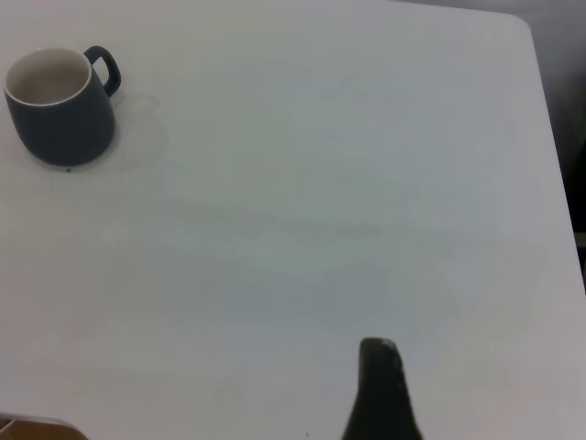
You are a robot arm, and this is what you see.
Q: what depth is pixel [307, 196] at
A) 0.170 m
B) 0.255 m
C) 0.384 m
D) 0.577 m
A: D
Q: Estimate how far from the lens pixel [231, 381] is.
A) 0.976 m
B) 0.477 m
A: B
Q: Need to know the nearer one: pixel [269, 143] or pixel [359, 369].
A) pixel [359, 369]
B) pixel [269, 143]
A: A
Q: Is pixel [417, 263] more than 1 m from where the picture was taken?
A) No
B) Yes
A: A
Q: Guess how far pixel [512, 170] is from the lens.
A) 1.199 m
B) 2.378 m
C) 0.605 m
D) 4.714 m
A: C
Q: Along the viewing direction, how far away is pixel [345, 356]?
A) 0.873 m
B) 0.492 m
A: B
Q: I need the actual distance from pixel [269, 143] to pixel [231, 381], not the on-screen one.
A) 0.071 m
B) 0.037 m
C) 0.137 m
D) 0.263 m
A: D
